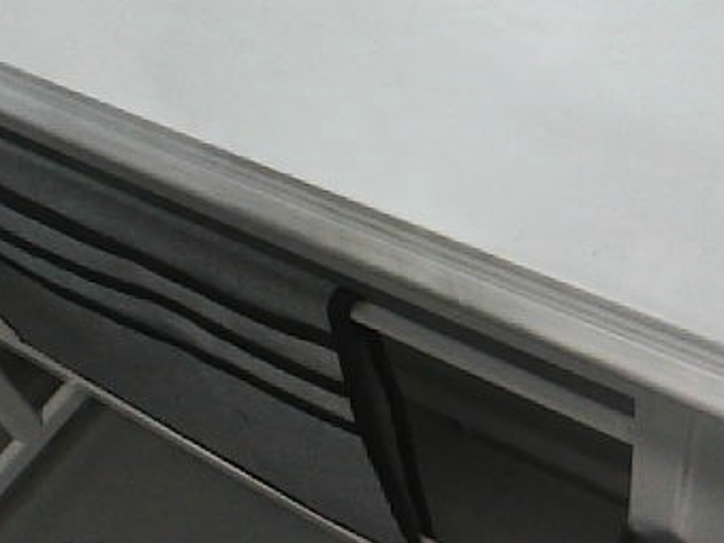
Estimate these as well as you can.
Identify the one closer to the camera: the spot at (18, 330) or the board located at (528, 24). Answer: board located at (528, 24)
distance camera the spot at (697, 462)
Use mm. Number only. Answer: 378
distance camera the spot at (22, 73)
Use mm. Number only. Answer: 411
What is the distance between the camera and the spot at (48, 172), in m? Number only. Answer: 0.533
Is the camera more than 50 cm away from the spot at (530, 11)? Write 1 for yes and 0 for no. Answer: 0
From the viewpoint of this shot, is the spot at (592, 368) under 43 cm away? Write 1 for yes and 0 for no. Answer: 1
